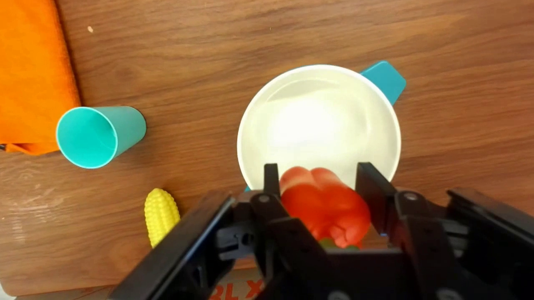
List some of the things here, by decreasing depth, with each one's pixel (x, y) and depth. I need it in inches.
- yellow toy corn: [162, 214], 11.5 in
- orange cloth: [38, 86], 11.3 in
- white pot: [335, 118], 11.2 in
- teal plastic cup: [88, 137], 10.6 in

